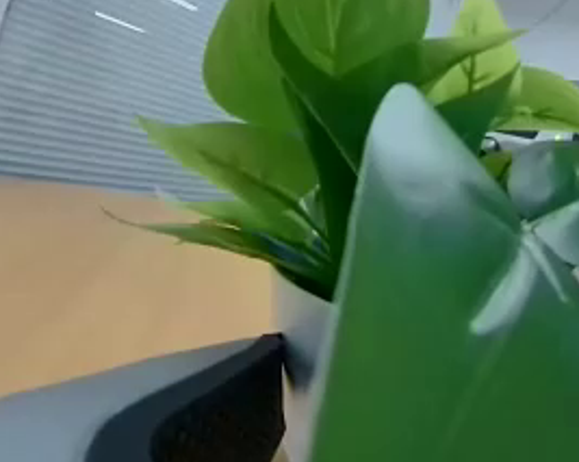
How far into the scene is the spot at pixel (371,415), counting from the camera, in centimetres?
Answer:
6.0 centimetres.
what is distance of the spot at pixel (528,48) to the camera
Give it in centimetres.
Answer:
229.7 centimetres.
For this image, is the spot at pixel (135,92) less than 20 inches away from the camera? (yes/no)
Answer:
No.
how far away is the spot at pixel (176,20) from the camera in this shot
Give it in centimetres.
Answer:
83.2 centimetres.
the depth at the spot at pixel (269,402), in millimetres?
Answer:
108 millimetres.
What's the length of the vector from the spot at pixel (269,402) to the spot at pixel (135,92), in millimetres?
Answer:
928 millimetres.
